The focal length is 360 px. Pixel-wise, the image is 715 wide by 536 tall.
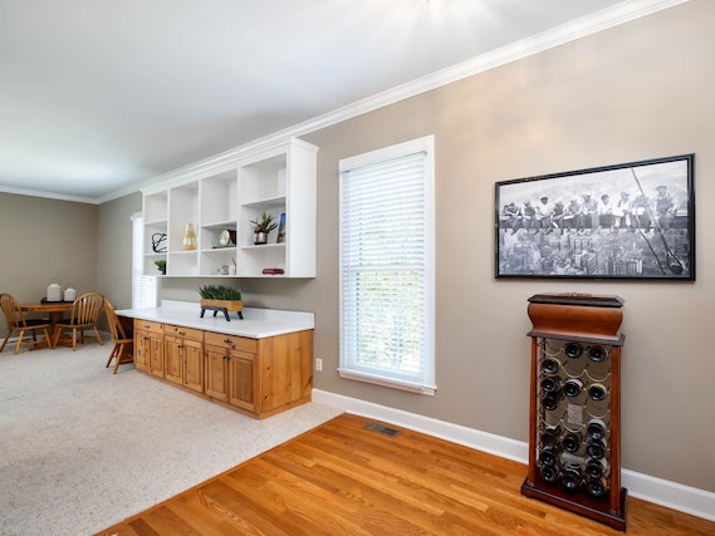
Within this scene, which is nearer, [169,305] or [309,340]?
[309,340]

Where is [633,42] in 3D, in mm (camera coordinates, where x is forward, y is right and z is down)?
(1957, 1535, -1254)

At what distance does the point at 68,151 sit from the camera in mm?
4486

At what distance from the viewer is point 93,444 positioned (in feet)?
8.77

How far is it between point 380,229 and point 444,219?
581mm

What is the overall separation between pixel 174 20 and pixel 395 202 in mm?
1811

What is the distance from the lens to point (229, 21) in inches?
85.1

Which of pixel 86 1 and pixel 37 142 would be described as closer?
pixel 86 1

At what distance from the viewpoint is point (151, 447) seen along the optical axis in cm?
261

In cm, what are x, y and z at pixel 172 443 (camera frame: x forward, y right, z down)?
(267, -131, 126)

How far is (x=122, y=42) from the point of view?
237 cm

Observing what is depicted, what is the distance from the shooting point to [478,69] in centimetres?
249

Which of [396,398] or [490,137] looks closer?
[490,137]

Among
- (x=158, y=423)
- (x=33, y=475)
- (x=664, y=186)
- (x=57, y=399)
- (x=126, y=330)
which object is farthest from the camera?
(x=126, y=330)

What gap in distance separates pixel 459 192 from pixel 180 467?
2.58 metres

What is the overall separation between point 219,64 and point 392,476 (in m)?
2.96

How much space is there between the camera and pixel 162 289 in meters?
5.55

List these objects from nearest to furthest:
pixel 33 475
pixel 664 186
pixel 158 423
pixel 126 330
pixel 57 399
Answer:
pixel 664 186
pixel 33 475
pixel 158 423
pixel 57 399
pixel 126 330

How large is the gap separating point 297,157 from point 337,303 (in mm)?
1370

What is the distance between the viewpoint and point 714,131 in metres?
1.75

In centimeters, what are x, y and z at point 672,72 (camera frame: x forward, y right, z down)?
(185, 166, -103)

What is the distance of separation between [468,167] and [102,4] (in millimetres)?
2330

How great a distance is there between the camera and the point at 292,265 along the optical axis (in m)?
3.29
